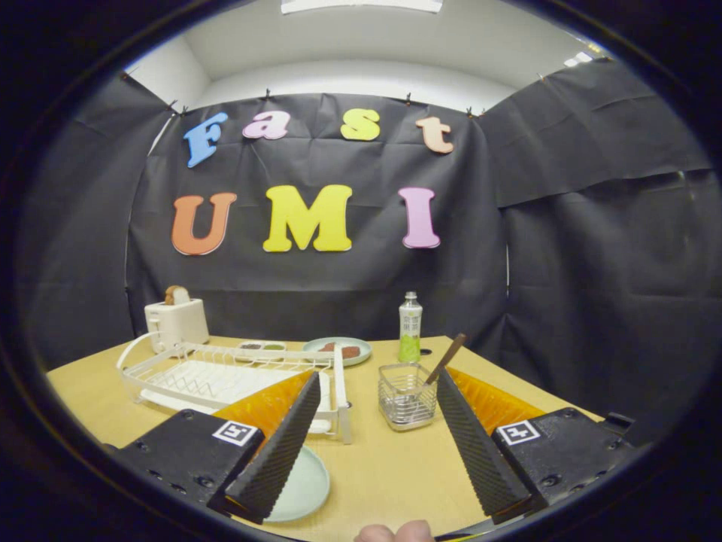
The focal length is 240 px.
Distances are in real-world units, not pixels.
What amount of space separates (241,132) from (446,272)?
124.8cm

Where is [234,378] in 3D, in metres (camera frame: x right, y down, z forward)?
(-0.289, 0.269, 0.435)

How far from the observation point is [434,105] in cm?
103.3

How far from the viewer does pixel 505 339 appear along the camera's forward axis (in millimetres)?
966

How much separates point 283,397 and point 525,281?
1.078 meters

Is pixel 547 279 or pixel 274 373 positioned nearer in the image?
pixel 274 373

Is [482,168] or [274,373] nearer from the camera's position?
[274,373]

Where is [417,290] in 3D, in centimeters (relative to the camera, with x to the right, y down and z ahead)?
(22.9, 8.9, 96.2)

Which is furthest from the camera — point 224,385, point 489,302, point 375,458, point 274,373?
point 489,302

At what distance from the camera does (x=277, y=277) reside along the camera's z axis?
894 mm

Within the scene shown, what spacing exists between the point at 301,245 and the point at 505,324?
39.32 inches

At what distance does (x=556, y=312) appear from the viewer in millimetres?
695

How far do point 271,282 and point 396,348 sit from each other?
53.9 cm

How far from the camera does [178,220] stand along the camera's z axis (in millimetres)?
822

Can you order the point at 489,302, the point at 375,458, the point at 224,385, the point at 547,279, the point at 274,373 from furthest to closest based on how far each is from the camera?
the point at 489,302, the point at 547,279, the point at 274,373, the point at 224,385, the point at 375,458

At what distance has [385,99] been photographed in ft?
3.284

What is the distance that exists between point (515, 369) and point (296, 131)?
1.635 metres

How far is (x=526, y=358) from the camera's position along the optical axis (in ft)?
2.675

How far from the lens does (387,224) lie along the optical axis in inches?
37.91

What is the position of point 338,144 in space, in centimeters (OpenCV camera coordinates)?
(-11.6, -65.6, 95.9)

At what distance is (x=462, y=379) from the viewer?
0.117m

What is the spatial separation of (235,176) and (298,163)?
0.967 ft

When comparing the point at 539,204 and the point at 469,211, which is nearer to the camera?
the point at 539,204
